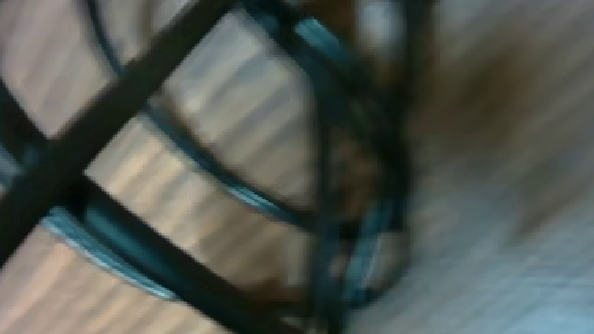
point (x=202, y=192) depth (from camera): 0.144m
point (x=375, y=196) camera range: 0.129m
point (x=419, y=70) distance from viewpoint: 0.118m
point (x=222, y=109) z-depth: 0.136m
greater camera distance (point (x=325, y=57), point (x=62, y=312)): Point (x=62, y=312)
